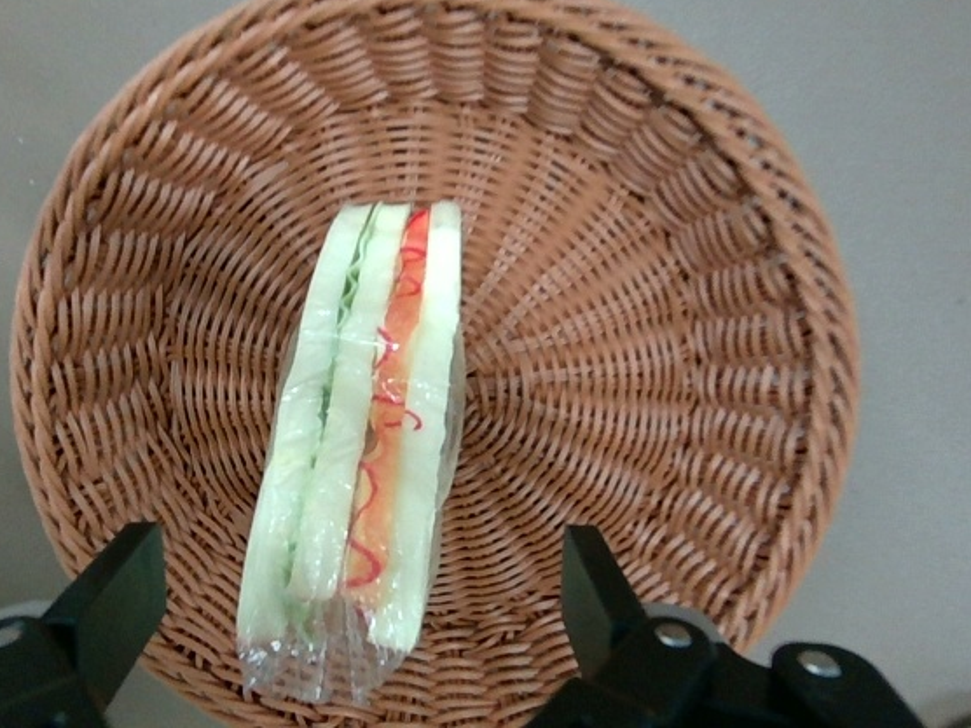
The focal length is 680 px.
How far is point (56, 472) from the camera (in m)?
0.245
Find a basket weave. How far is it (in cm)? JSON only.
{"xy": [643, 240], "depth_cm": 26.7}
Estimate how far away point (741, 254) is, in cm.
23.8
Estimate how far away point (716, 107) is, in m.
0.216
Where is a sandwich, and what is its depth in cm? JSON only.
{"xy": [353, 599], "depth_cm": 17.1}
